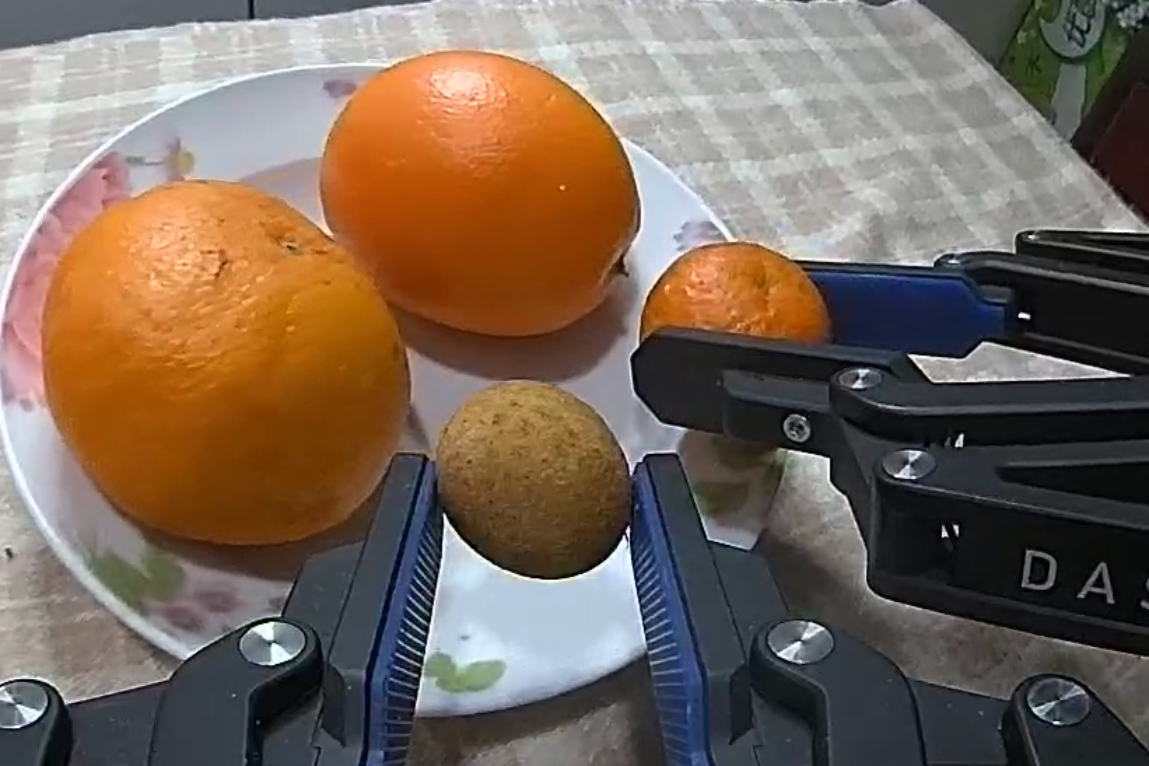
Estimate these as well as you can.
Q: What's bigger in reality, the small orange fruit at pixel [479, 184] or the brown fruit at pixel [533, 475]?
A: small orange fruit
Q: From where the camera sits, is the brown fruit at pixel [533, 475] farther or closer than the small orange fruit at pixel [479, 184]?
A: closer
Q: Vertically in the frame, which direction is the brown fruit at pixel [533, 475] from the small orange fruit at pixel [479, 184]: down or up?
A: down
